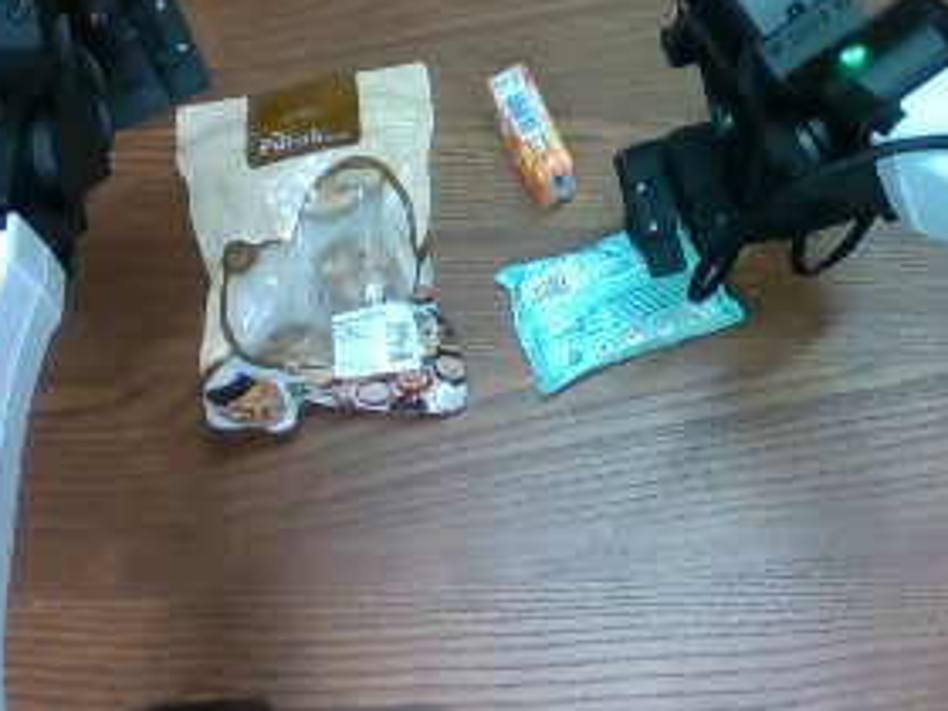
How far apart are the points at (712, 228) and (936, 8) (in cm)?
19.2
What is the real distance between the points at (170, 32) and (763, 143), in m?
0.28
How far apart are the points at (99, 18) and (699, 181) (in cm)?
28.7
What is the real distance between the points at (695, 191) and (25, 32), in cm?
33.1
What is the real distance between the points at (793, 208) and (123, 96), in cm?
30.8
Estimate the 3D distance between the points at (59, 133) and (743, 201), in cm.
34.7
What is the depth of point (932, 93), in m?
0.58
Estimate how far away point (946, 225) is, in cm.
58.6
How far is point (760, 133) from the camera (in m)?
0.73
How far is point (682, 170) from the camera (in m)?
0.76
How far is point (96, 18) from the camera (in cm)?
66.8
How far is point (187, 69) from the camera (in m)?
0.70
